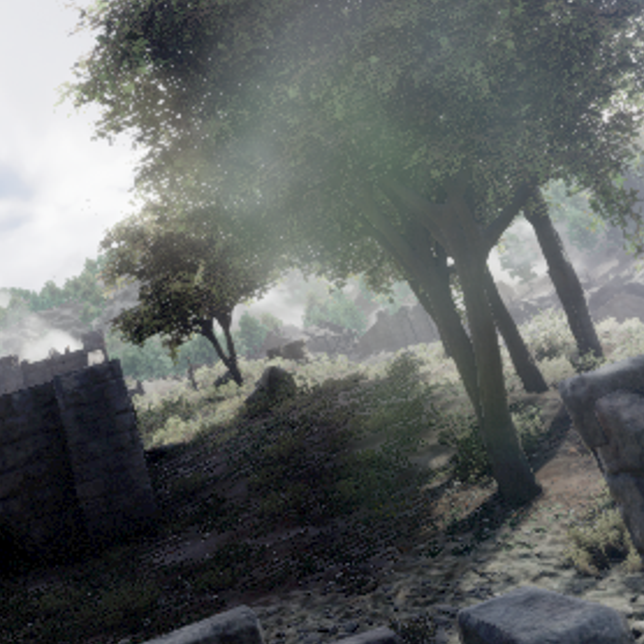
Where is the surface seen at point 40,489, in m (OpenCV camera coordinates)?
(-5.36, 3.06, 14.10)

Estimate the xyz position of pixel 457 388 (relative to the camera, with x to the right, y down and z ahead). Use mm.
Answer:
(2636, 1179, 16510)

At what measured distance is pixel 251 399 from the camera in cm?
2317

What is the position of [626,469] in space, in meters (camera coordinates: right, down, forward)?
(1.60, 0.73, 4.59)

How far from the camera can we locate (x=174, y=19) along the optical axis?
803 cm

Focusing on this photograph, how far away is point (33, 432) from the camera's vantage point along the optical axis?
14.2 meters

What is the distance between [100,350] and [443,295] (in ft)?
105

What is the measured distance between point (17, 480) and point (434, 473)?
7.60 m

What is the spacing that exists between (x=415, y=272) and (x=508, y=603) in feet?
23.6

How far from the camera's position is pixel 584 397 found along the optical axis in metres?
4.68

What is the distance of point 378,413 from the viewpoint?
15331 millimetres

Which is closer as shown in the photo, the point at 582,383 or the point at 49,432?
the point at 582,383

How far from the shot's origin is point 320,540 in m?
11.0

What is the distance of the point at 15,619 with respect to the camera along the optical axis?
1033 centimetres

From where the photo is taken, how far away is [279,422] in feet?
61.1

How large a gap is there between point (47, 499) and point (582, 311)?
10.3 meters

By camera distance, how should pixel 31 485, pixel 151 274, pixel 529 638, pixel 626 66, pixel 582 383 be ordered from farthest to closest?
pixel 151 274, pixel 31 485, pixel 626 66, pixel 582 383, pixel 529 638

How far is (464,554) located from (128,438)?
7.34 meters

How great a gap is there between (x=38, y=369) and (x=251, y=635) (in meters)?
42.2

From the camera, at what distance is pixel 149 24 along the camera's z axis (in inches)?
314

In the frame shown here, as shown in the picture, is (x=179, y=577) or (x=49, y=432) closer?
(x=179, y=577)

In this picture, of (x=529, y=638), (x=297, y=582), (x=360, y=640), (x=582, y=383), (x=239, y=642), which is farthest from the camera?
(x=297, y=582)
